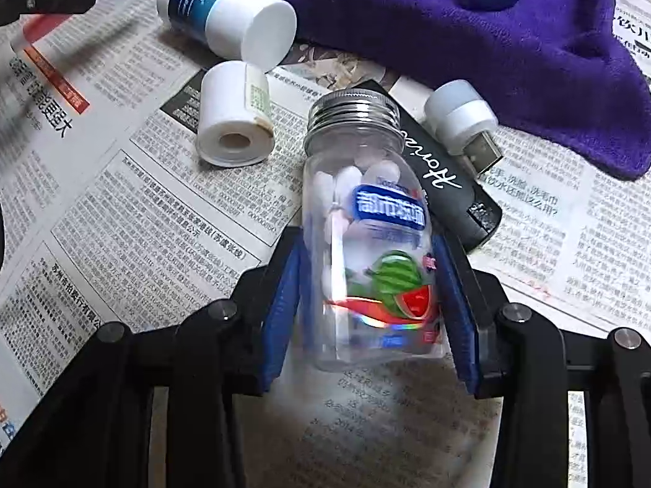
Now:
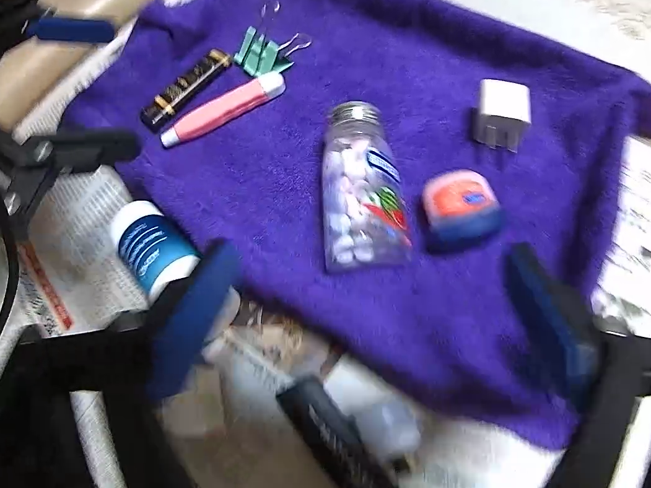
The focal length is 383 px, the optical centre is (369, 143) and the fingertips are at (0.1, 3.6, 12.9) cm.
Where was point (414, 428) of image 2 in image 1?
[485, 106]
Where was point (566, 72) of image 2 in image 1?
out of view
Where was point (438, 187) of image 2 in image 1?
out of view
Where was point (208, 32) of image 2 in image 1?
out of view
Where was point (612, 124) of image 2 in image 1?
out of view
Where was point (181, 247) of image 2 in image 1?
out of view
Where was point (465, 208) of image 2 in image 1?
out of view
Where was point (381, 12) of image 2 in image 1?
out of view
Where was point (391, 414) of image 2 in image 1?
[459, 92]
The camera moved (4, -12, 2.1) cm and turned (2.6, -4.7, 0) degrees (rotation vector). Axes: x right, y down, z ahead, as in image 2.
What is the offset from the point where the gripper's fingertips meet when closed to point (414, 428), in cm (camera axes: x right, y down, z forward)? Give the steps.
Same point in image 1: (485, 106)
Lens distortion: too large to triangulate
Estimated depth ≈ 11.9 cm
Right of the camera ≈ 1.8 cm
Down from the camera ≈ 11.2 cm
Offset = (right, down, depth) − fingertips = (1.8, 11.2, 11.9) − (0.1, 3.6, 12.9) = (1.7, 7.6, -1.0) cm
Is that point where the fingertips would close? no
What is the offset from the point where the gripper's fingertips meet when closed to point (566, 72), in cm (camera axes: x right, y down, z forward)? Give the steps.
Same point in image 1: out of view, so can't triangulate
Estimated depth ≈ 22.3 cm
Right of the camera ≈ 12.8 cm
Down from the camera ≈ -4.6 cm
Offset = (right, down, depth) − fingertips = (12.8, -4.6, 22.3) − (0.1, 3.6, 12.9) = (12.7, -8.2, 9.4) cm
Is that point where the fingertips would close? no
